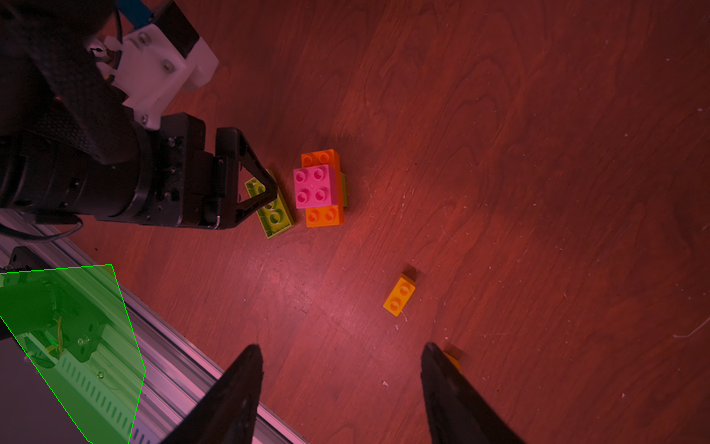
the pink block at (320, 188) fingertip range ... 134 mm
